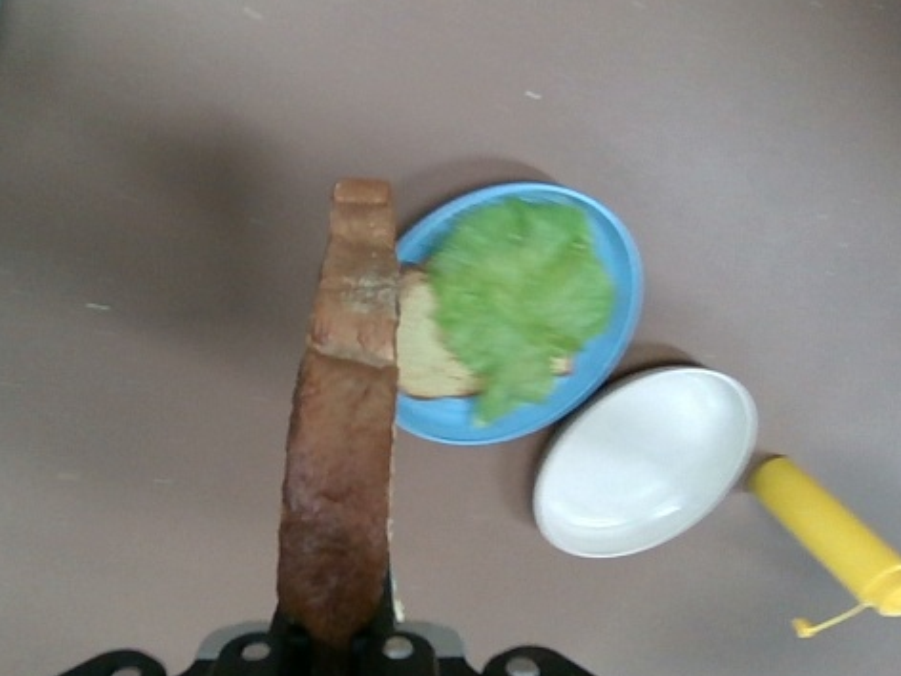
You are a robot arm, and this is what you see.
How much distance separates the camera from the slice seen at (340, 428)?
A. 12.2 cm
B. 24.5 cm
A.
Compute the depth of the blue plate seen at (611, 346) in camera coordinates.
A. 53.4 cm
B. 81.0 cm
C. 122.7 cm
A.
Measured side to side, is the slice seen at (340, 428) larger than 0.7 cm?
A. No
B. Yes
B.
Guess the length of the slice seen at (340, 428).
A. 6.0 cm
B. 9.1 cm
B.
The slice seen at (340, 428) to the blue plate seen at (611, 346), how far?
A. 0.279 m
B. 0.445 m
B.
